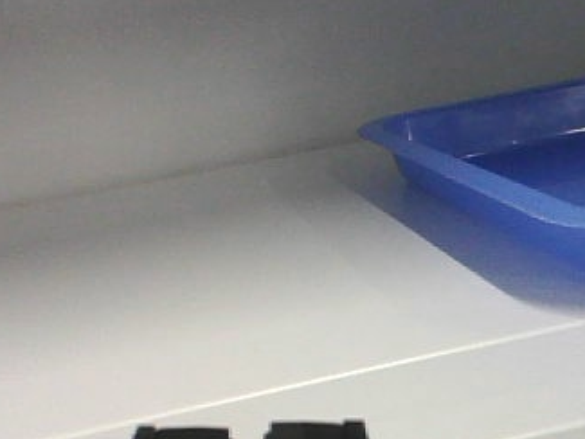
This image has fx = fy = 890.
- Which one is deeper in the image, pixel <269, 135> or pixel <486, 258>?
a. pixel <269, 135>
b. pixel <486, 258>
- a.
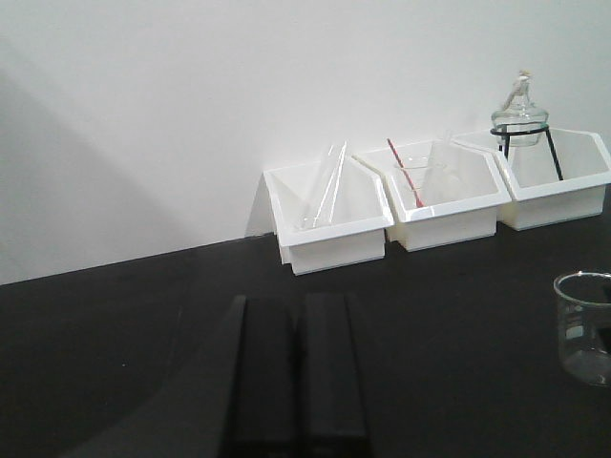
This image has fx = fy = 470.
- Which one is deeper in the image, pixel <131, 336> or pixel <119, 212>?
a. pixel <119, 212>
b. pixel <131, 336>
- a.
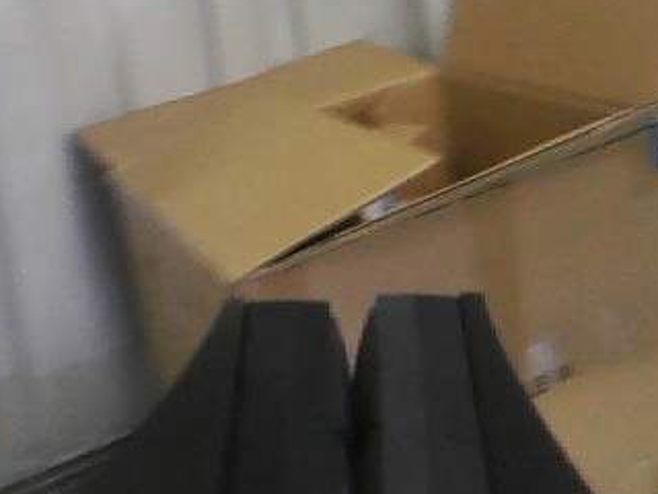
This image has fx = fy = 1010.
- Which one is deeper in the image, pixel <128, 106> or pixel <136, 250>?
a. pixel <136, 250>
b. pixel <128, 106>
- b.
